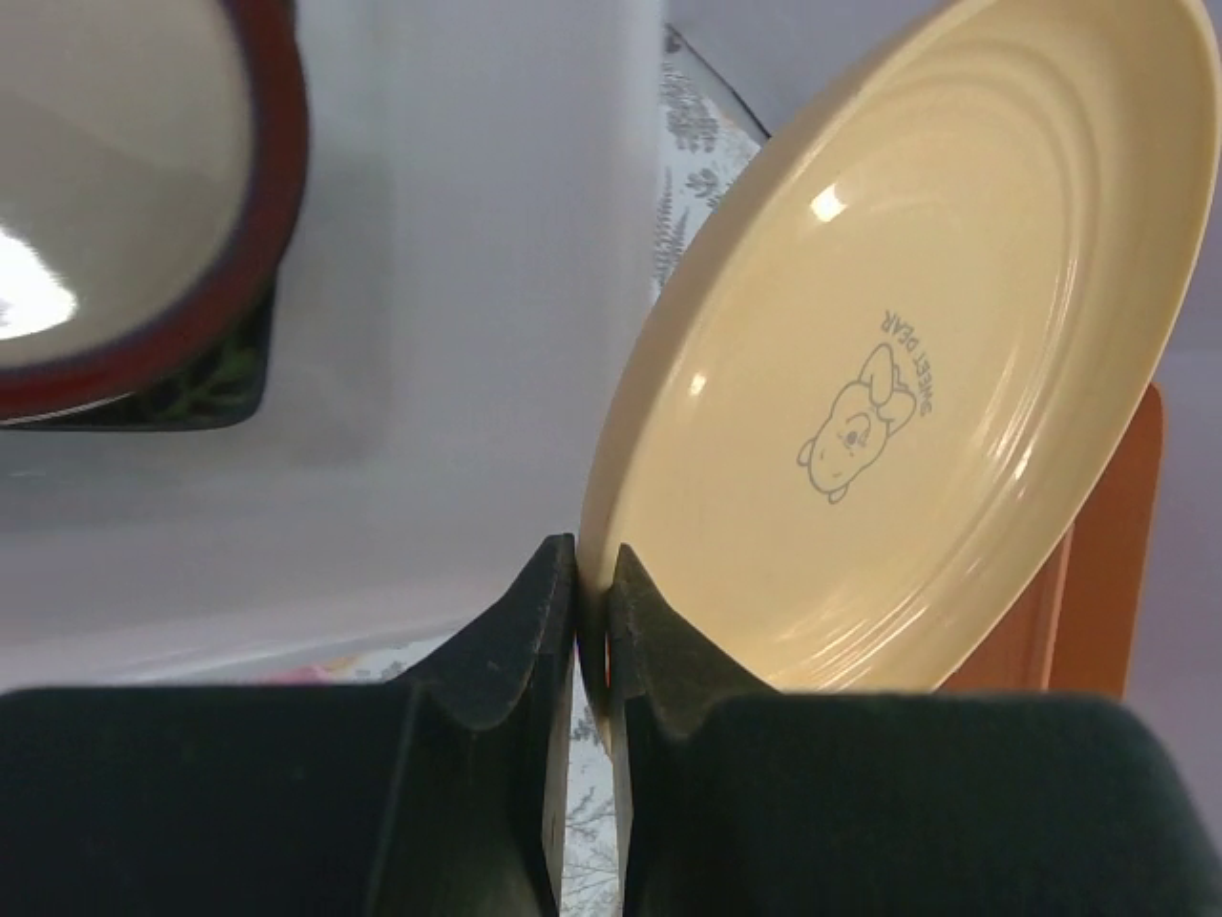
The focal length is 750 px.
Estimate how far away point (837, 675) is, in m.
0.226
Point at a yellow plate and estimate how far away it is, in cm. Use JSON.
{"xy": [892, 362], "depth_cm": 18.1}
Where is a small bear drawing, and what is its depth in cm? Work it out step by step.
Pixel: (871, 409)
Edge pixels: (812, 482), (899, 376)
Size in the image = √((899 − 812)² + (482 − 376)²) = 137 px
Physical size ≈ 3.4 cm
Distance = focal length × physical size ÷ size in the image = 750 × 3.4 ÷ 137 = 18.6 cm
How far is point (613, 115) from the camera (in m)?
0.414
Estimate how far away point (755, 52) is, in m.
0.456
